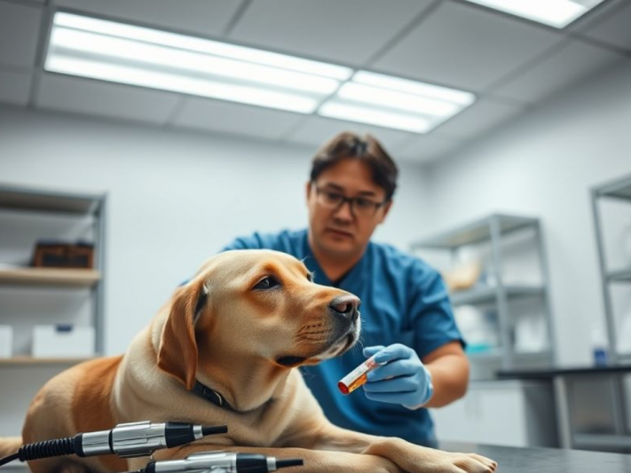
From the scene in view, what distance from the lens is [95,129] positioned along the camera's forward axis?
359cm

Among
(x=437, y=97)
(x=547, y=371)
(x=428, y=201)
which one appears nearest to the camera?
(x=547, y=371)

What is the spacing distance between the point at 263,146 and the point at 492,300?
5.61 ft

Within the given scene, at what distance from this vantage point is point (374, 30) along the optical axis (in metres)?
2.71

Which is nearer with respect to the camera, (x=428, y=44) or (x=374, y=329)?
(x=374, y=329)

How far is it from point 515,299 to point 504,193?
0.66 metres

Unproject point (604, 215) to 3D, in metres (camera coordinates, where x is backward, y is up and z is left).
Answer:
(-3.20, 0.11, -1.47)

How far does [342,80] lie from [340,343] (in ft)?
8.38

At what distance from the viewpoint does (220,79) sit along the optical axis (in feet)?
10.3

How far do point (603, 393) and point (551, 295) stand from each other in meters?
0.62

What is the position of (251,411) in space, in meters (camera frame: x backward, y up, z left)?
(-0.85, -0.23, 0.09)

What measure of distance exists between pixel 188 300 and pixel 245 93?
265 cm

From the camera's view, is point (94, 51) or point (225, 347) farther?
point (94, 51)

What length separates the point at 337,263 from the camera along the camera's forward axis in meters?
1.52

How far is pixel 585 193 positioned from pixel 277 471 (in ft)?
10.2

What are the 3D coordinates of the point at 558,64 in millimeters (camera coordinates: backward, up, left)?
(-3123, 850, -1200)

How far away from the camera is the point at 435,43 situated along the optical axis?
2842 millimetres

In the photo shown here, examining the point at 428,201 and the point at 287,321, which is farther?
the point at 428,201

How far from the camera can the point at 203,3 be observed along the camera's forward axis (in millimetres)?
2458

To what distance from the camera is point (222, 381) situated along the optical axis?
819 millimetres

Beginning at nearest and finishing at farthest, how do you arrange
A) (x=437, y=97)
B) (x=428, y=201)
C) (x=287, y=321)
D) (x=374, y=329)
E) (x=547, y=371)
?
1. (x=287, y=321)
2. (x=374, y=329)
3. (x=547, y=371)
4. (x=437, y=97)
5. (x=428, y=201)

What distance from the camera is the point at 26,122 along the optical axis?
3428mm

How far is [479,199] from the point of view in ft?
13.5
